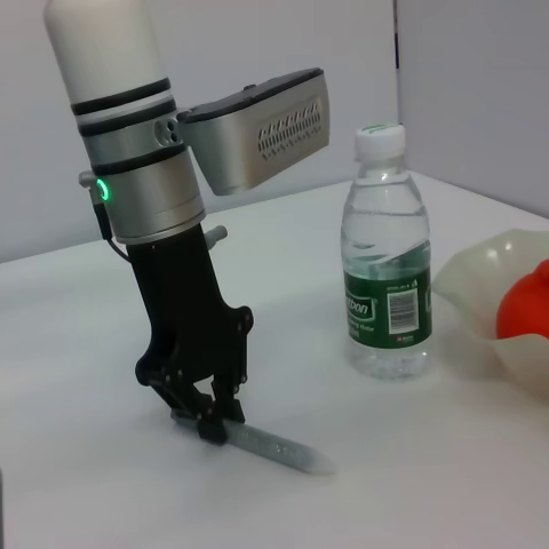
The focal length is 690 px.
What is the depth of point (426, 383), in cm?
48.8
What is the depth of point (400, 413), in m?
0.461
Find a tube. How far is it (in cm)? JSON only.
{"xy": [278, 450], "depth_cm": 43.4}
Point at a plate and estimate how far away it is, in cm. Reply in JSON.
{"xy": [495, 302], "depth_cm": 53.3}
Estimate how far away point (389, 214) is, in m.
0.457
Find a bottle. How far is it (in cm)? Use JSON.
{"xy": [387, 276], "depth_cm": 46.5}
